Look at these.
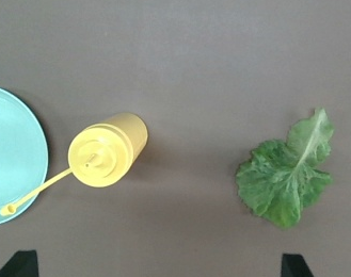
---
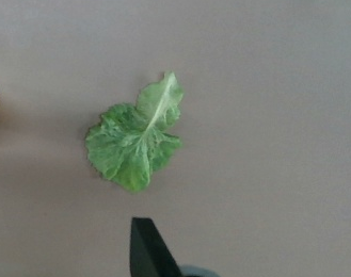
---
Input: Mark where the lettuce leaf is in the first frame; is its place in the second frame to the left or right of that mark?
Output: left
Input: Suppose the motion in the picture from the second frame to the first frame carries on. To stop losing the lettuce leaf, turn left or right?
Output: right
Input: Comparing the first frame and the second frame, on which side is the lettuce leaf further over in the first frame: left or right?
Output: right
